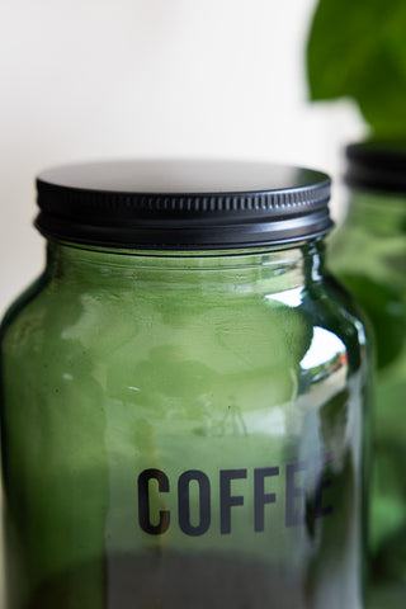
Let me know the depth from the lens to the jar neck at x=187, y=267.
16.7 inches
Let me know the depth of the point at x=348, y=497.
18.4 inches
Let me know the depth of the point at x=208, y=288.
16.8 inches
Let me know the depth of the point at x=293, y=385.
16.9 inches
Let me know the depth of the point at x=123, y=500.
17.0 inches
